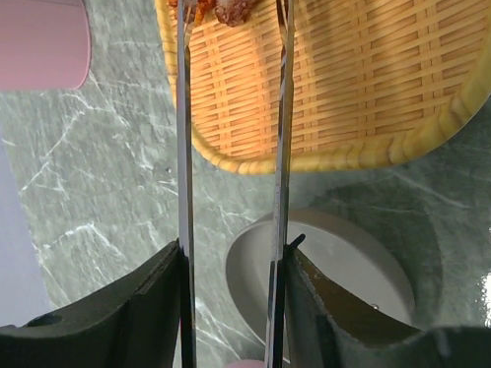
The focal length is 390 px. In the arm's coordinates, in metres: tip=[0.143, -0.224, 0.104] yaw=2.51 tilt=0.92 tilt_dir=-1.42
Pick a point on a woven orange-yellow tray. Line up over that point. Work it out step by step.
Woven orange-yellow tray: at (403, 47)
Spot straight below the gripper: (314, 219)
Offset right in the picture: about 0.026 m
Offset up in the picture: about 0.078 m
Picture right, in the arm's axes = (cos(yaw), sin(yaw)) = (cos(2.51), sin(2.51)) = (-0.807, 0.590)
Picture up, in the arm's axes = (-sin(yaw), cos(yaw)) = (-0.590, -0.807)
Move = offset right * picture right + offset up * picture up = 0.026 * (-0.807, 0.590) + 0.078 * (-0.590, -0.807) = (-0.067, -0.048) m
Target = tip + move = (0.143, -0.224) + (-0.067, -0.048) = (0.076, -0.272) m
Length of the move = sqrt((-0.067)^2 + (-0.048)^2) = 0.082 m
Lined up to begin with (within 0.02 m)? 0.082 >= 0.02, so no
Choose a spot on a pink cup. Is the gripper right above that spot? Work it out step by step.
Pink cup: at (13, 30)
Spot straight below the gripper: (314, 219)
Offset right in the picture: about -0.284 m
Offset up in the picture: about 0.108 m
Picture right, in the arm's axes = (cos(yaw), sin(yaw)) = (cos(2.51), sin(2.51)) = (-0.807, 0.590)
Picture up, in the arm's axes = (-sin(yaw), cos(yaw)) = (-0.590, -0.807)
Move = offset right * picture right + offset up * picture up = -0.284 * (-0.807, 0.590) + 0.108 * (-0.590, -0.807) = (0.165, -0.255) m
Target = tip + move = (0.143, -0.224) + (0.165, -0.255) = (0.308, -0.479) m
Length of the move = sqrt(0.165^2 + (-0.255)^2) = 0.304 m
Lined up (within 0.02 m)? 0.304 >= 0.02, so no
